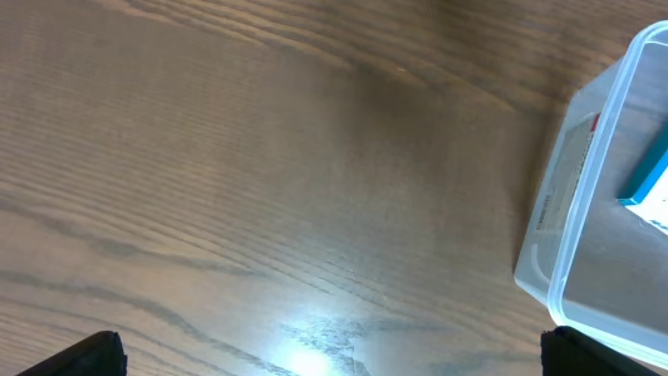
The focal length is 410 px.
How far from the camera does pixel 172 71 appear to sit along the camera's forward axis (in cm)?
35.3

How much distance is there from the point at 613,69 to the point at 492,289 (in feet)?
0.573

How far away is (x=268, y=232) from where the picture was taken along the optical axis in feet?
1.102

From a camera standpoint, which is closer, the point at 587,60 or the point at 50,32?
the point at 587,60

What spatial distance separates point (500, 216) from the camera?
32.0cm

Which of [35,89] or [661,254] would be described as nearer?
[661,254]

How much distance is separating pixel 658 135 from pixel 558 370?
0.314 metres

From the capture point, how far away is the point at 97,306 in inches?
13.54

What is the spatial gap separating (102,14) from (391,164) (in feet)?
0.923

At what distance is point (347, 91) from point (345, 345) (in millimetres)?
206

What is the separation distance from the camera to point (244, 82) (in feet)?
1.138

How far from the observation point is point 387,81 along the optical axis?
1.103ft

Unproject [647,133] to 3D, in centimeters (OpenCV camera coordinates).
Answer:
(24.6, -4.3, 31.2)

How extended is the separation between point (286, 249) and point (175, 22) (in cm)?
21.6

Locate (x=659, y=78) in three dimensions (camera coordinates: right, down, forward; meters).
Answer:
(0.248, -0.083, 0.303)

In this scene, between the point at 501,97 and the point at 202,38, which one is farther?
the point at 202,38

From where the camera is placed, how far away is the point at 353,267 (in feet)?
1.074

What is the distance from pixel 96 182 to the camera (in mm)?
352

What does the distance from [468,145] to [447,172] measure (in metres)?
0.028

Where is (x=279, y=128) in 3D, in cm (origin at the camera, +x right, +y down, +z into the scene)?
(-4.5, -4.8, 34.1)

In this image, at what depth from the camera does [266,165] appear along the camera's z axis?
0.340 meters
